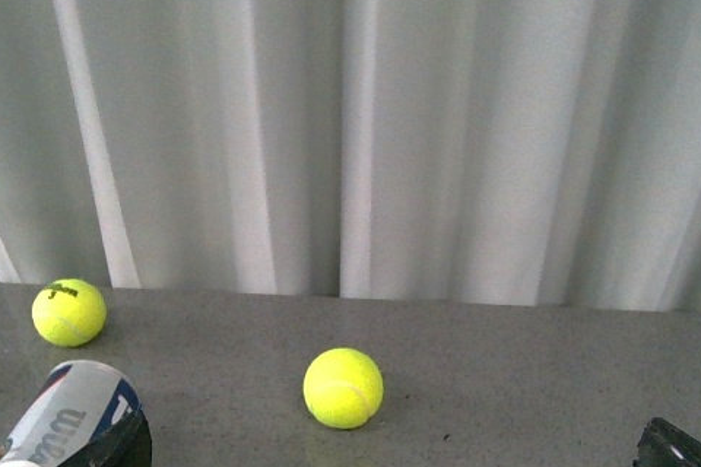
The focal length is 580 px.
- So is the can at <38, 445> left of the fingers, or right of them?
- left
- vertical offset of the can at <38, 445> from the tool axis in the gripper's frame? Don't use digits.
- seventeen centimetres down
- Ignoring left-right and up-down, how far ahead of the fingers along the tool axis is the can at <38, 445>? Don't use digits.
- seventeen centimetres
